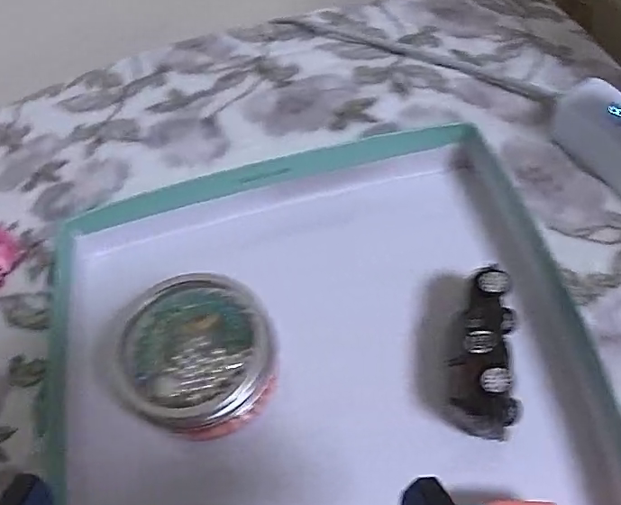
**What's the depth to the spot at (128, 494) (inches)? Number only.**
8.4

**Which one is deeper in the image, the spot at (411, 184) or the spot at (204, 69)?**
spot at (204, 69)

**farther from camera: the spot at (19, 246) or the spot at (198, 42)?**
spot at (198, 42)

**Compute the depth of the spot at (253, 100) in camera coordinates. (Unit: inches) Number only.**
14.6

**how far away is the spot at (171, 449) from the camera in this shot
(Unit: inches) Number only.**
8.9

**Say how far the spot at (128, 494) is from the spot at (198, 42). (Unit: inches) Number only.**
13.9

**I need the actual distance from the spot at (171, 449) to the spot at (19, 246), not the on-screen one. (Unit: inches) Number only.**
7.1

